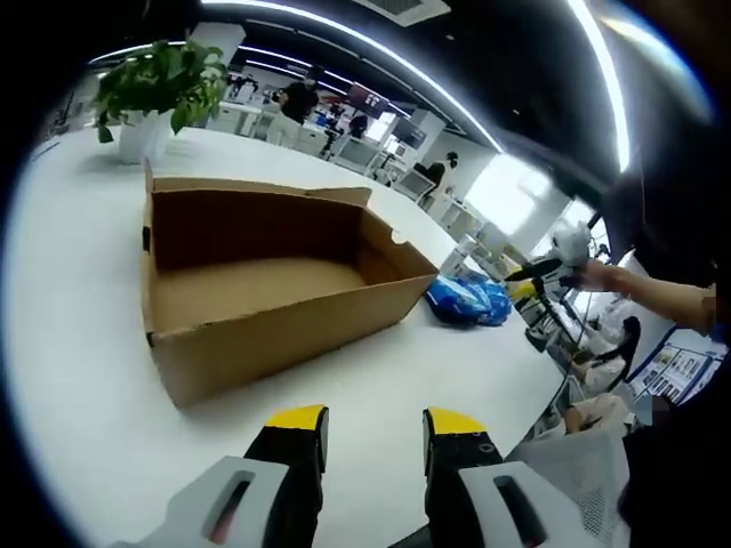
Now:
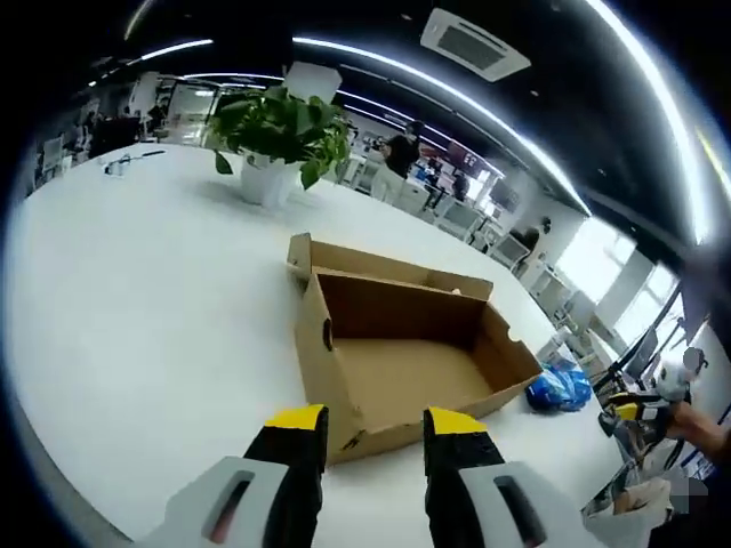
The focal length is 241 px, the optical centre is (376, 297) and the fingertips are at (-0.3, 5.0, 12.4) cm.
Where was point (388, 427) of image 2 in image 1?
[188, 330]
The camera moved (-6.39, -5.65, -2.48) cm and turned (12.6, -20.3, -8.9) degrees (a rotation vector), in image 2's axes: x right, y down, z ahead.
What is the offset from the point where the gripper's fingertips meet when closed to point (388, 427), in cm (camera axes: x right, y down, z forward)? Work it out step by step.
Match in image 1: (188, 330)
Lens distortion: too large to triangulate
Depth ~ 13.2 cm
Right of the camera ~ 0.8 cm
Down from the camera ~ 8.0 cm
From the fingertips = (right, down, depth) - fingertips = (0.8, 8.0, 13.2) - (-0.3, 5.0, 12.4) = (1.1, 3.0, 0.8) cm
Is that point where the fingertips would close? no
